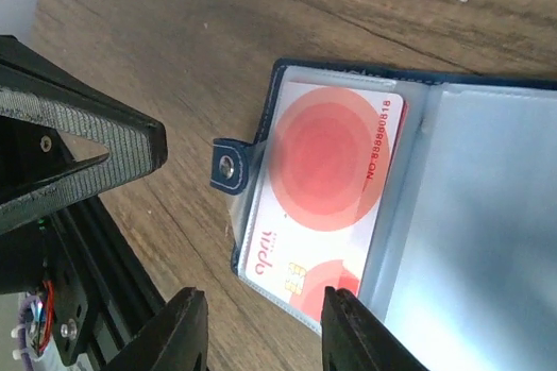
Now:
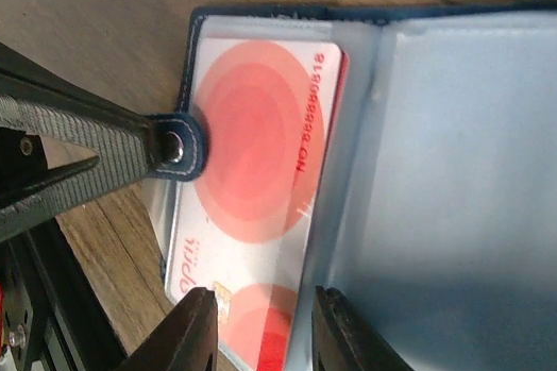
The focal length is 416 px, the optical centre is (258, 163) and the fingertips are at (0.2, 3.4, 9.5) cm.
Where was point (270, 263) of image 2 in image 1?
[341, 245]
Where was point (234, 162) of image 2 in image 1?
[311, 172]
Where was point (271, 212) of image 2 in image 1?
[344, 207]
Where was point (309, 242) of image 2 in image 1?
[375, 228]
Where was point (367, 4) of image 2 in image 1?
[417, 69]
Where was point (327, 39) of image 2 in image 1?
[392, 91]
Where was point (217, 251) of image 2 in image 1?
[293, 239]
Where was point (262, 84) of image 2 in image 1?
[338, 118]
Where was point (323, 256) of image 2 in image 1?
[385, 238]
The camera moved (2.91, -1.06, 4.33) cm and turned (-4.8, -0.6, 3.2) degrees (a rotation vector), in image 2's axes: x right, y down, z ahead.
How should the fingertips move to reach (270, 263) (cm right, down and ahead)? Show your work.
Same point in image 1: (341, 245)
Lens distortion: small
Corrected for the turn = (341, 245) rotated by (4.8, 0.6, -3.2) degrees = (348, 205)
Shift in x = 348 - 270 = 78 px
Pixels from centre = 348 - 258 = 90 px
Depth = (focal length * move right - pixels from centre * move ahead) / shift = (416 * 2.91 - 90 * 4.33) / 78 = (1210.56 - 389.7) / 78 = 820.86 / 78 = 10.5 cm
Right of the camera = (x - centre x) * depth / focal length = (270 - 258) * 10.5 / 416 = 0.3 cm
Down from the camera = (y - centre y) * depth / focal length = (263 - 163) * 10.5 / 416 = 2.5 cm
From the fingertips = (right, down, depth) - fingertips = (0.3, 2.5, 10.5) - (0.2, 3.4, 9.5) = (0.1, -0.9, 1.0) cm
Would closing now pinch that exact spot? maybe
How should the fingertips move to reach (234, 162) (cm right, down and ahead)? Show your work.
Same point in image 1: (311, 172)
Lens distortion: small
Corrected for the turn = (311, 172) rotated by (4.8, 0.6, -3.2) degrees = (315, 134)
Shift in x = 315 - 234 = 81 px
Pixels from centre = 315 - 258 = 57 px
Depth = (focal length * move right - pixels from centre * move ahead) / shift = (416 * 2.91 - 57 * 4.33) / 81 = (1210.56 - 246.81) / 81 = 963.75 / 81 = 11.9 cm
Right of the camera = (x - centre x) * depth / focal length = (234 - 258) * 11.9 / 416 = -0.7 cm
Down from the camera = (y - centre y) * depth / focal length = (162 - 163) * 11.9 / 416 = 0.0 cm
From the fingertips = (right, down, depth) - fingertips = (-0.7, 0.0, 11.9) - (0.2, 3.4, 9.5) = (-0.9, -3.4, 2.4) cm
Would closing now pinch that exact spot? no
